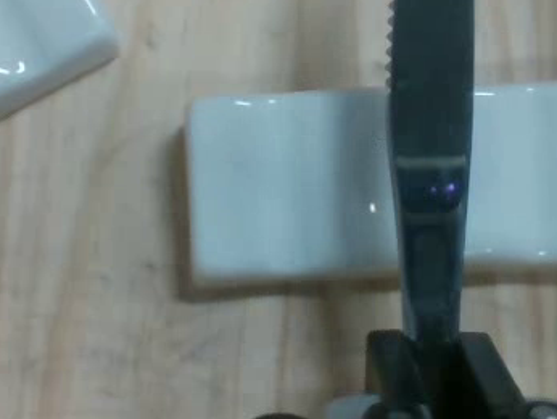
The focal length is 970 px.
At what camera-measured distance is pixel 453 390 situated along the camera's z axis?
173 mm

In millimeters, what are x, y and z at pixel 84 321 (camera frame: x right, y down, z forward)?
(-49, 28, 246)

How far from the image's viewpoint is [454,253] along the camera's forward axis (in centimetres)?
17.6

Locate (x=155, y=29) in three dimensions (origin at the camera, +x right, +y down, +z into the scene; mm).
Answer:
(-33, -49, 264)

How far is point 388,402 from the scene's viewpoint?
146mm

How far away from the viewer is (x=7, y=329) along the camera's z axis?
0.245m

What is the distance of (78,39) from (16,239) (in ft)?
0.176

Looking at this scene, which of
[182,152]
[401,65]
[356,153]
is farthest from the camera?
[182,152]

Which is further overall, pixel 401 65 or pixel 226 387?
pixel 226 387

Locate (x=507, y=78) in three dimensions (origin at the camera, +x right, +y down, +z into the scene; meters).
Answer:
(0.062, -0.035, 0.264)

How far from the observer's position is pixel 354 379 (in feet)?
0.807

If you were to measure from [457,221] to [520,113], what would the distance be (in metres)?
0.073

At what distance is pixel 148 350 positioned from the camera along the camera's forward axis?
0.804 ft

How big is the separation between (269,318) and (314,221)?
32mm

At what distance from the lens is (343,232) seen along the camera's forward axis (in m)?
0.232

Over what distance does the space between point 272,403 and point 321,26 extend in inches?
4.02

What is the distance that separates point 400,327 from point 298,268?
3.5 centimetres

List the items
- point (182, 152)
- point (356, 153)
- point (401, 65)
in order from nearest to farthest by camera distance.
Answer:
point (401, 65) → point (356, 153) → point (182, 152)

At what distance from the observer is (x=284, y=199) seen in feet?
0.763

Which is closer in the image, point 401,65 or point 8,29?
point 401,65

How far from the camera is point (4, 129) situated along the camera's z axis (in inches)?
10.07

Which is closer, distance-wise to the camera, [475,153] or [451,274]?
[451,274]

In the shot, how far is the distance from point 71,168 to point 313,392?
0.085 m
